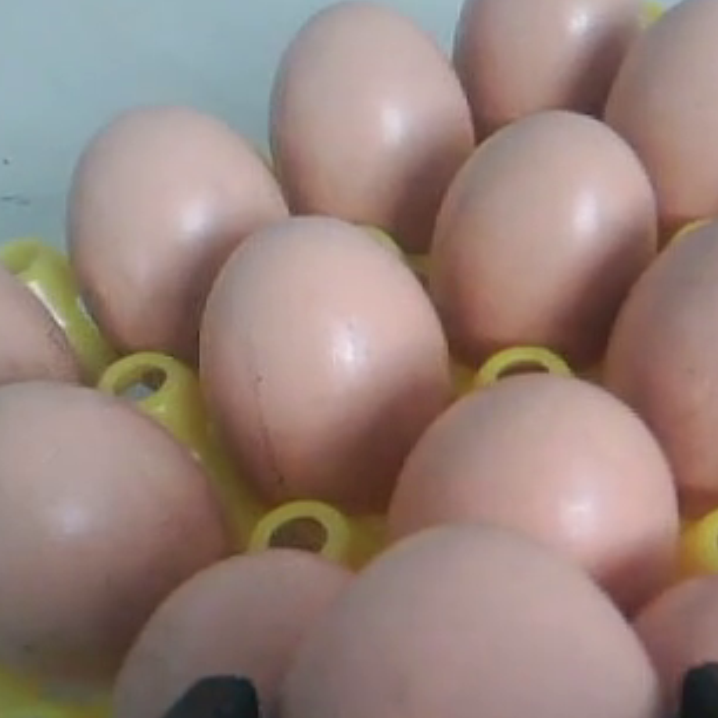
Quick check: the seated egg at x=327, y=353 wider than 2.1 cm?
Yes
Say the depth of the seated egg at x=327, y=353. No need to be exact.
The seated egg at x=327, y=353 sits about 18 cm away.
